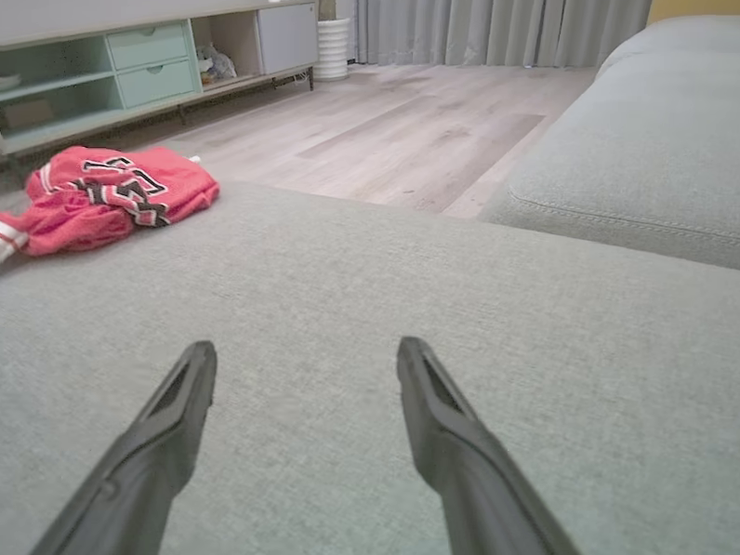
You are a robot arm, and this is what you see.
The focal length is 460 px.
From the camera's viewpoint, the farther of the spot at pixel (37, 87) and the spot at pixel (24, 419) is the spot at pixel (37, 87).
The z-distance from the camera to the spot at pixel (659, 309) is 26.7 cm.
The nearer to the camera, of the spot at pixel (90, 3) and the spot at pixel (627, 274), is the spot at pixel (627, 274).
